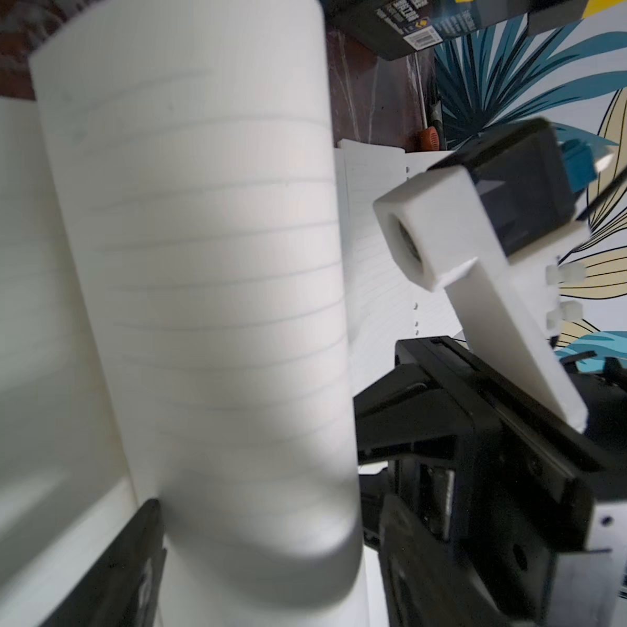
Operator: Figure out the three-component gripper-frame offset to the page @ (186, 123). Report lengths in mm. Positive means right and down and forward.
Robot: [-15, -88, 10]
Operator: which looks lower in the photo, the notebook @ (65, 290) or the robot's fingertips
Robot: the robot's fingertips
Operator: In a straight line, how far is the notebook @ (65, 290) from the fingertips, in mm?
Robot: 79
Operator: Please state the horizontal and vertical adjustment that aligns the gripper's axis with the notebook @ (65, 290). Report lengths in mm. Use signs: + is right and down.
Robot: [-56, -50]
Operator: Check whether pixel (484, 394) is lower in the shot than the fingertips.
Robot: no
